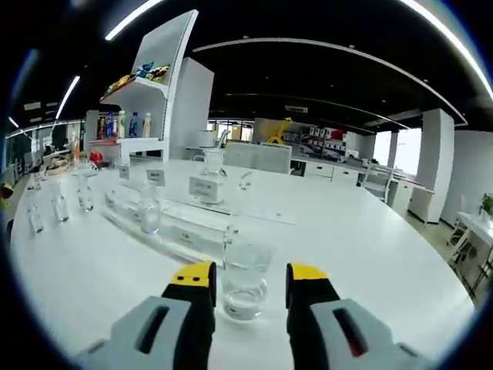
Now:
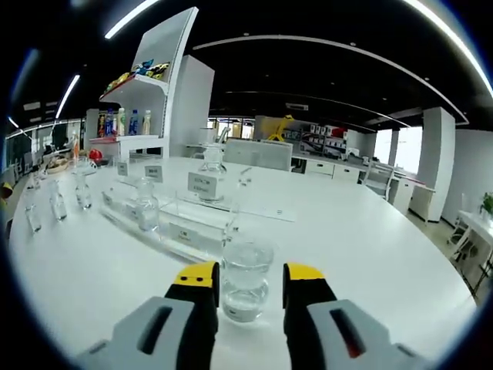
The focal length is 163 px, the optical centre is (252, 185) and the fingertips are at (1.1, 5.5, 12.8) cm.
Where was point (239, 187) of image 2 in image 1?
[239, 191]
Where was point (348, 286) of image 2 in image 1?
[349, 286]
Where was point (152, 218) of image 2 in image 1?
[154, 221]
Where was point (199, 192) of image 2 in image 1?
[200, 196]
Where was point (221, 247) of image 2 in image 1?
[222, 249]
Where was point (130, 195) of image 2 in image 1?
[132, 198]
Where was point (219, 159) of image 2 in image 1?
[220, 164]
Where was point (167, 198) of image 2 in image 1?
[169, 201]
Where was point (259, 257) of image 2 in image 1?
[258, 258]
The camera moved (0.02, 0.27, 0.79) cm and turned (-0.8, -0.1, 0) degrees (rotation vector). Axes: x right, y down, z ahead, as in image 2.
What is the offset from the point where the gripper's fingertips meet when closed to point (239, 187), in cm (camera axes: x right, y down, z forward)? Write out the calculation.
Match in image 1: (239, 191)
Lens distortion: small
With the camera's turn undone = (239, 191) rotated by (0.8, 0.1, 0) degrees = (239, 189)
Parallax in y = 189 - 187 = 2 px, too small to triangulate
Depth by eye ≈ 23.0 cm
Right of the camera = (x - centre x) × depth / focal length = (239 - 252) × 23.0 / 163 = -1.8 cm
Down from the camera = (y - centre y) × depth / focal length = (187 - 185) × 23.0 / 163 = 0.3 cm
Offset = (right, down, depth) - fingertips = (-1.8, 0.3, 23.0) - (1.1, 5.5, 12.8) = (-2.9, -5.2, 10.2) cm
Would the fingertips close on that exact spot? no
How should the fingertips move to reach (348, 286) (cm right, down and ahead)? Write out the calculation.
Match in image 1: (349, 286)
Lens distortion: too large to triangulate
Depth by eye ≈ 16.7 cm
Right of the camera ≈ 13.5 cm
Down from the camera ≈ 14.2 cm
Offset = (right, down, depth) - fingertips = (13.5, 14.2, 16.7) - (1.1, 5.5, 12.8) = (12.4, 8.7, 3.9) cm
Would the fingertips close on that exact spot? no
